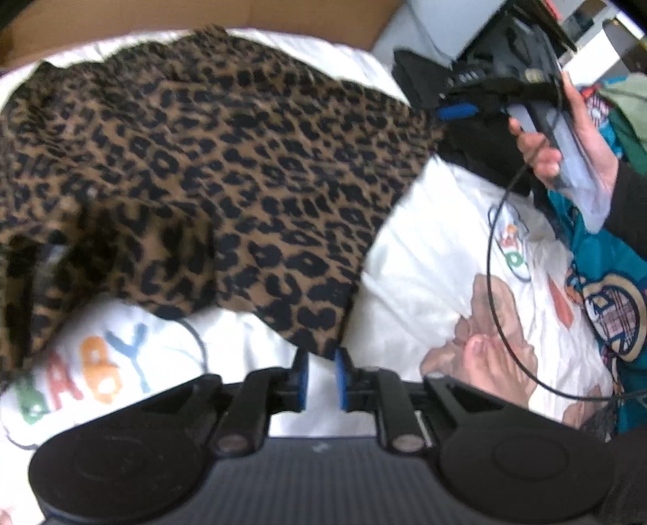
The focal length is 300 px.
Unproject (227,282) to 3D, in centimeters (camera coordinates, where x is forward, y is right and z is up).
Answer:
(16.9, -5.5, 0.2)

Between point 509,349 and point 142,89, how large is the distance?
39.5 cm

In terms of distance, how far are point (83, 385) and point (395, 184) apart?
27.7cm

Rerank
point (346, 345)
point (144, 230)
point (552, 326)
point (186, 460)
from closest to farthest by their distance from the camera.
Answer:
point (186, 460), point (144, 230), point (346, 345), point (552, 326)

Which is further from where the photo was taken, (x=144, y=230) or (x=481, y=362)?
(x=481, y=362)

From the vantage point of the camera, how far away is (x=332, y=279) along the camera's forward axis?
183 millimetres

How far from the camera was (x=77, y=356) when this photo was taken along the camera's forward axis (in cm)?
13.2

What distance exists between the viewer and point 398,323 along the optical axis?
0.205m

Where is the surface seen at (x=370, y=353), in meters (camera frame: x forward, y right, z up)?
(0.190, 0.032, -0.044)

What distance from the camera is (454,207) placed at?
0.270 m

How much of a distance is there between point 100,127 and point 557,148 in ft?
1.226

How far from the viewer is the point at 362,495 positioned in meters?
0.044

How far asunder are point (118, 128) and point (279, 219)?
0.154 metres

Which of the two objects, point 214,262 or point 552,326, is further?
point 552,326

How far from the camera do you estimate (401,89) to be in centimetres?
30.6

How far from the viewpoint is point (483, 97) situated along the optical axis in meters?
0.213

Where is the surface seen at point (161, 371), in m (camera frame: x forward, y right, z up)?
(0.150, -0.093, -0.049)

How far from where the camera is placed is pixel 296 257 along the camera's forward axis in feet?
0.597

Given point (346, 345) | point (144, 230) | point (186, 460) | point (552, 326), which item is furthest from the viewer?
point (552, 326)

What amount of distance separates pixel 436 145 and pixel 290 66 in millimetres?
178

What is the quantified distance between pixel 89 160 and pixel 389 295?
0.255 meters

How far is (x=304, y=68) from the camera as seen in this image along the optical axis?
0.849 feet

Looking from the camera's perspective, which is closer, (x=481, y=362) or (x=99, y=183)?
(x=99, y=183)
